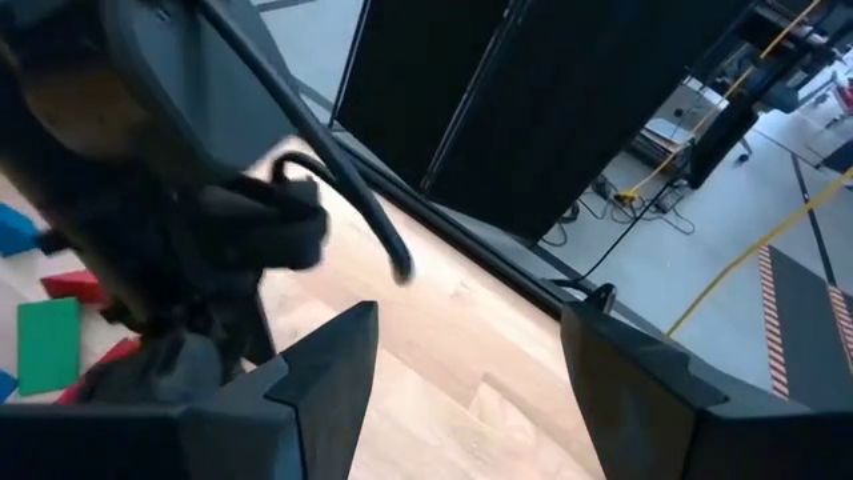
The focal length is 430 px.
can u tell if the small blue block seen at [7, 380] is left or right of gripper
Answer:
Left.
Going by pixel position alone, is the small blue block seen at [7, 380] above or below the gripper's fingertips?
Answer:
Below.
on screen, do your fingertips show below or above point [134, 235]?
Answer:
Below.
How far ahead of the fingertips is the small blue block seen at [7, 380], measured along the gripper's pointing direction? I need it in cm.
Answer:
12.8cm.
